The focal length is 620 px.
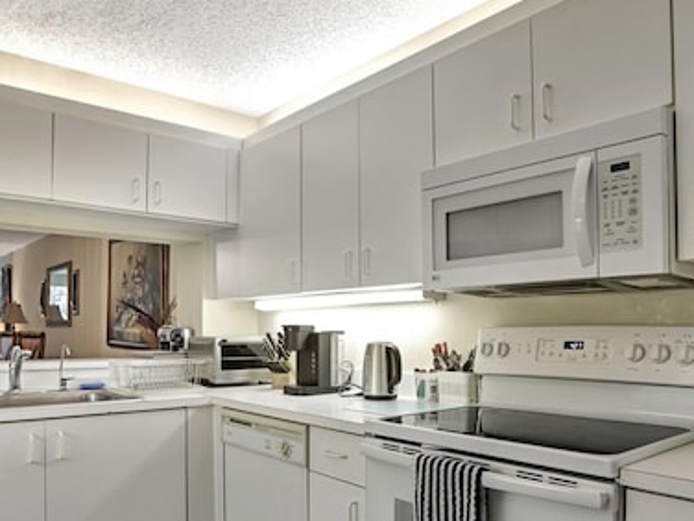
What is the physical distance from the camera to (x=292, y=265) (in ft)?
9.59

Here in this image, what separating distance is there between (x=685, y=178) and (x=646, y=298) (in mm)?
490

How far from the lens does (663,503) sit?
124 centimetres

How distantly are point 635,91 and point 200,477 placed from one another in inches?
88.0

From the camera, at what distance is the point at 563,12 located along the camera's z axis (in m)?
1.90

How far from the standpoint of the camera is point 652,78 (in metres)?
1.68

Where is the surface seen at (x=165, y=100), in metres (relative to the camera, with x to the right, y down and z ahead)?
(-1.00, -0.87, 3.48)

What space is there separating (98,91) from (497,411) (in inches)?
99.7

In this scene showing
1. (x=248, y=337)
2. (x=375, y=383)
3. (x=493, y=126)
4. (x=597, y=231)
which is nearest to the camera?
(x=597, y=231)

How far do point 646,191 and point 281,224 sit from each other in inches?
69.7

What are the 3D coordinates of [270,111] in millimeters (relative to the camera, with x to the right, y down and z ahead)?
(-451, -867, 3728)

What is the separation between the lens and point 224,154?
3.33 meters

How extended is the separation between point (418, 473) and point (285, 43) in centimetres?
206

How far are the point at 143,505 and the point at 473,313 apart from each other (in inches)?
62.3

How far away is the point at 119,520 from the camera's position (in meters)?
2.46

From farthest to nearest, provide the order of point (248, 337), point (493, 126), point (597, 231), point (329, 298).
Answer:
point (248, 337), point (329, 298), point (493, 126), point (597, 231)

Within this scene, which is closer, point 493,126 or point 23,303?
point 493,126

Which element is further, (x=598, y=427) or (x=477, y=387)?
(x=477, y=387)

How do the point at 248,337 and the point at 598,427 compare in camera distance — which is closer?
the point at 598,427

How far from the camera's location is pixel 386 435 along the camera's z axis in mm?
1825

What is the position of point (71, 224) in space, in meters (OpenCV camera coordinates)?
(-1.36, -0.17, 3.07)

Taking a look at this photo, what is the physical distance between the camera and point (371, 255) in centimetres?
248

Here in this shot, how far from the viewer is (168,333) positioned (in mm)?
3393
